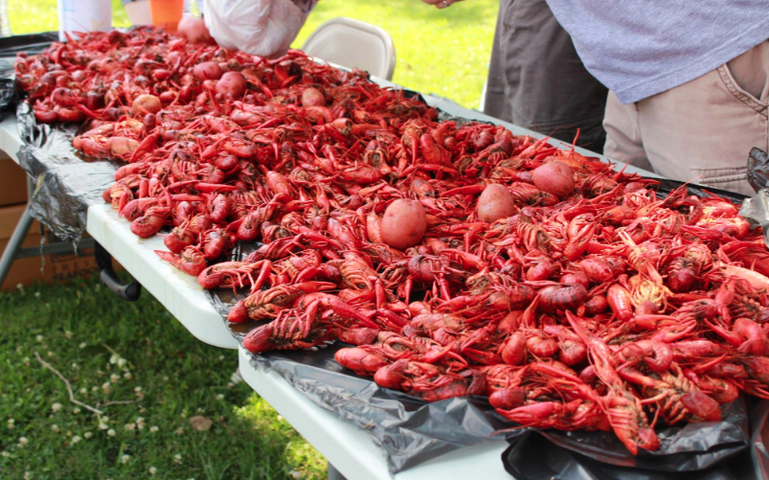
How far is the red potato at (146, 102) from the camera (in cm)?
243.8
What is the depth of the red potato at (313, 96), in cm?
243.4
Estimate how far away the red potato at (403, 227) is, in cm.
156.6
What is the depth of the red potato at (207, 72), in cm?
266.2
